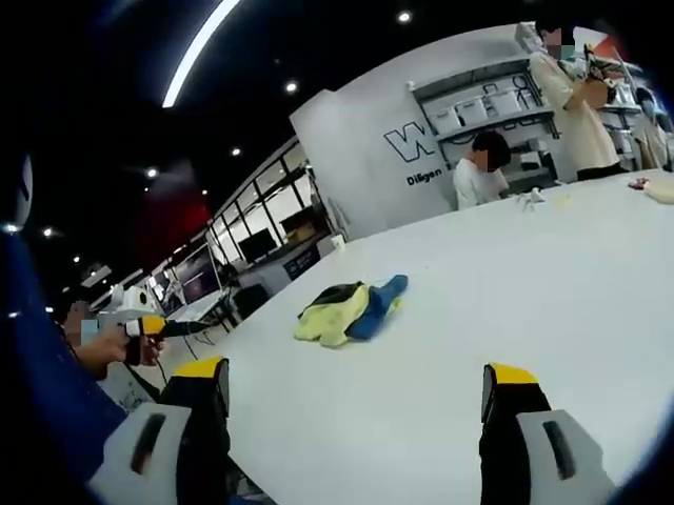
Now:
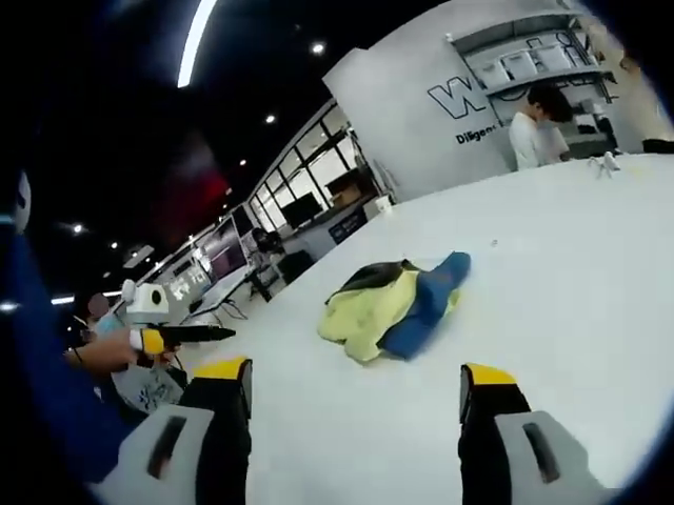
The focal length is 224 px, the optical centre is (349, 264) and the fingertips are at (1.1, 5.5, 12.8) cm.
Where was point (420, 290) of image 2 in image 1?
[372, 296]
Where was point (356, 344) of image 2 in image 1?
[329, 336]
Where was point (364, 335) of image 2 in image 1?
[335, 329]
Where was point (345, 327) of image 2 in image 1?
[319, 327]
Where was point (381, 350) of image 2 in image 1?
[347, 337]
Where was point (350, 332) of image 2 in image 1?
[323, 330]
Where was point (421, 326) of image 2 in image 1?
[374, 319]
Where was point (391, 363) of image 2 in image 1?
[354, 345]
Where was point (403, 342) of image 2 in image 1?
[363, 329]
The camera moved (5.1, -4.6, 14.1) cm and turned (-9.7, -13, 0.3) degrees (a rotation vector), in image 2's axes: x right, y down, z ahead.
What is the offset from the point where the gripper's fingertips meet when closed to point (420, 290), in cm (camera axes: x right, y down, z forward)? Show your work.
In image 1: (372, 296)
Lens distortion: small
With the camera's turn undone = (372, 296) rotated by (9.7, 13, -0.3) degrees = (425, 258)
Shift in y = 258 − 290 = -32 px
Pixels from centre = 258 − 264 = -6 px
Depth = (focal length × move down − pixels from centre × move ahead) ÷ shift = (224 × (-4.6) − (-6) × 14.1) ÷ (-32) = (-1030.4 − (-84.6)) ÷ (-32) = -945.8 ÷ (-32) = 29.6 cm
Right of the camera ≈ 9.7 cm
Down from the camera ≈ 3.7 cm
From the fingertips = (right, down, depth) − fingertips = (9.7, 3.7, 29.6) − (1.1, 5.5, 12.8) = (8.6, -1.8, 16.8) cm
Between the fingers? no
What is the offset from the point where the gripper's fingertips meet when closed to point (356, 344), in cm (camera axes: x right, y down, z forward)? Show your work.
In image 1: (329, 336)
Lens distortion: small
With the camera's turn undone = (329, 336) rotated by (9.7, 13, -0.3) degrees = (380, 296)
Shift in y = 296 − 344 = -48 px
Pixels from centre = 296 − 264 = 32 px
Depth = (focal length × move down − pixels from centre × move ahead) ÷ shift = (224 × (-4.6) − 32 × 14.1) ÷ (-48) = (-1030.4 − 451.2) ÷ (-48) = -1481.6 ÷ (-48) = 30.9 cm
Right of the camera ≈ 0.9 cm
Down from the camera ≈ 11.6 cm
From the fingertips = (right, down, depth) − fingertips = (0.9, 11.6, 30.9) − (1.1, 5.5, 12.8) = (-0.2, 6.1, 18.1) cm
Between the fingers? no
